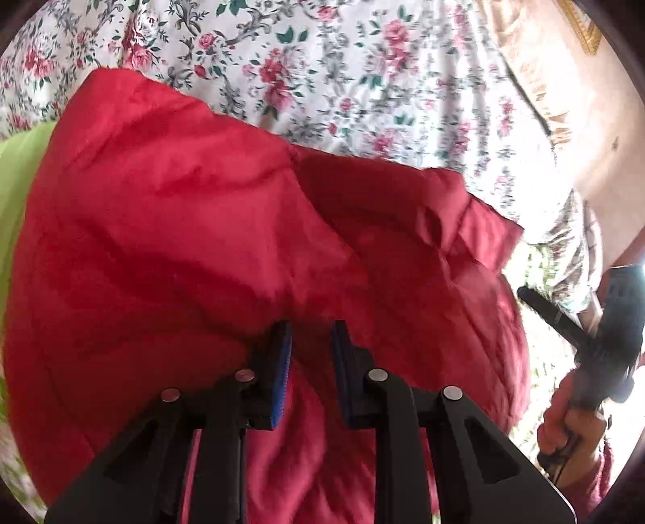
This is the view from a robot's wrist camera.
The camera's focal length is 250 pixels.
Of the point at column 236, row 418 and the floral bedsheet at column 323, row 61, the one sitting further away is the floral bedsheet at column 323, row 61.
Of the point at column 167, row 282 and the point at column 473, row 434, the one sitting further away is the point at column 167, row 282.
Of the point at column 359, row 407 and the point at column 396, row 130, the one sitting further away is the point at column 396, row 130.
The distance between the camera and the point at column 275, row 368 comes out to 8.4 centimeters.
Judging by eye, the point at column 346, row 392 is 7.9 centimeters from the camera.
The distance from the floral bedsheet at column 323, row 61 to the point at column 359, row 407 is 24.6 centimeters.
